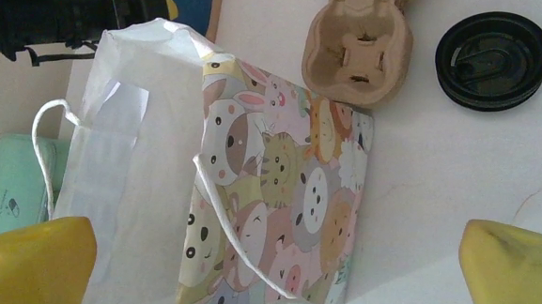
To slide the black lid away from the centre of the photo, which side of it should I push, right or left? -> left
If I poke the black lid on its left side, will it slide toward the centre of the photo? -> no
